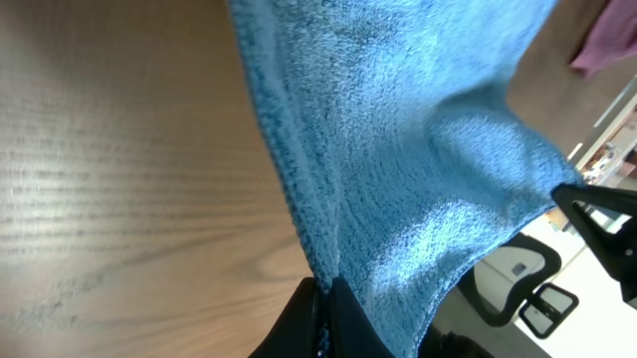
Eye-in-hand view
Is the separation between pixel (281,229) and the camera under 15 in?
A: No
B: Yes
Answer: B
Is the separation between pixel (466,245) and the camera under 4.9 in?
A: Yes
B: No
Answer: B
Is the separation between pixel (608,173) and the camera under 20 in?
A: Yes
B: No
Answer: B
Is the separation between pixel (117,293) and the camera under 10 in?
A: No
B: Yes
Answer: B
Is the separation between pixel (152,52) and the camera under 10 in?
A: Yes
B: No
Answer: A
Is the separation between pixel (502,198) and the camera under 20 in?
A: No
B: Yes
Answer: B
